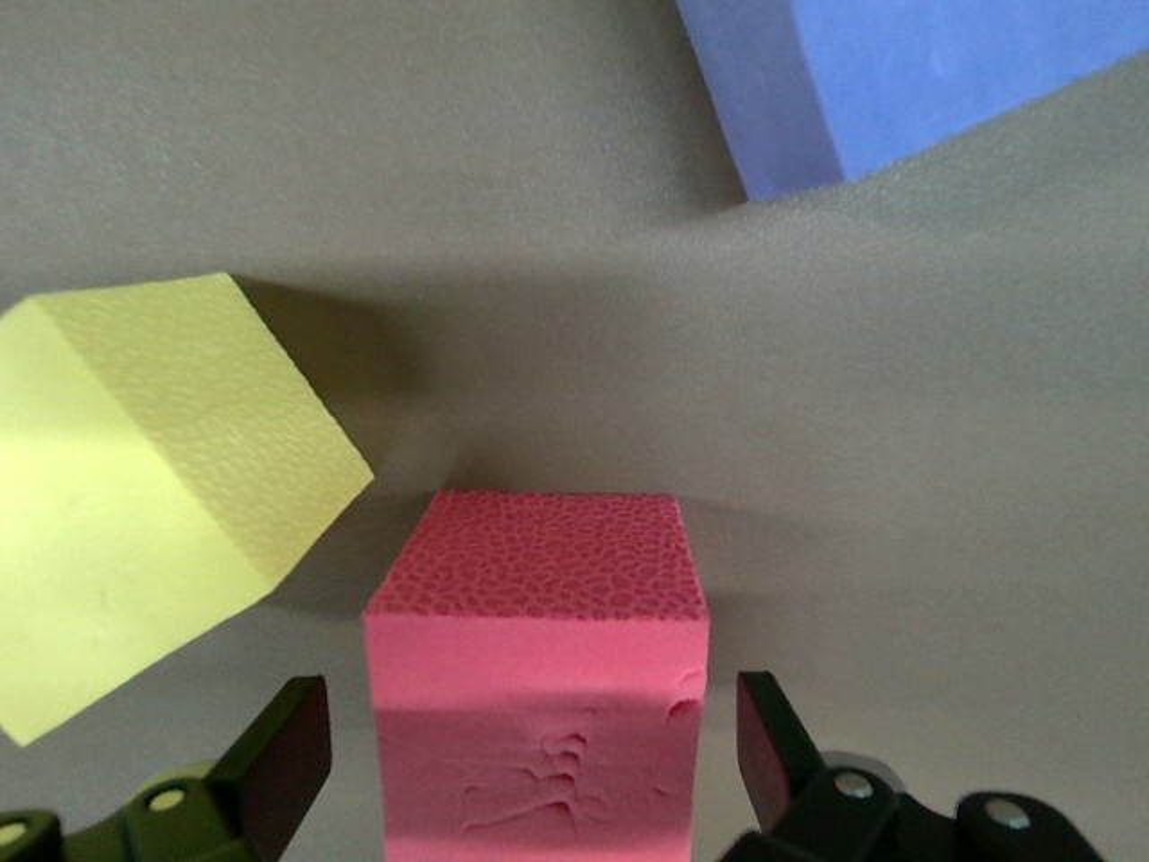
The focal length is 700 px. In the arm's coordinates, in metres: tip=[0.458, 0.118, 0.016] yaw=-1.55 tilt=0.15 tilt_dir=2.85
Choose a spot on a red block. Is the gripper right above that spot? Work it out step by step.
Red block: pixel (534, 661)
Spot straight below the gripper: (532, 686)
Error right in the image ≈ 0.005 m
Error up in the image ≈ 0.029 m
Image right, in the arm's axes = (cos(yaw), sin(yaw)) = (cos(-1.55), sin(-1.55)) = (0.021, -1.000)
Image up, in the arm's axes = (-sin(yaw), cos(yaw)) = (1.000, 0.021)
Move = error right × image right + error up × image up = 0.005 × (0.021, -1.000) + 0.029 × (1.000, 0.021) = (0.029, -0.004) m
New position = tip + move = (0.458, 0.118) + (0.029, -0.004) = (0.487, 0.114) m
Distance to move = √(0.029² + (-0.004)²) = 0.029 m
Lined up (within 0.02 m)? 0.029 ≥ 0.02, so no
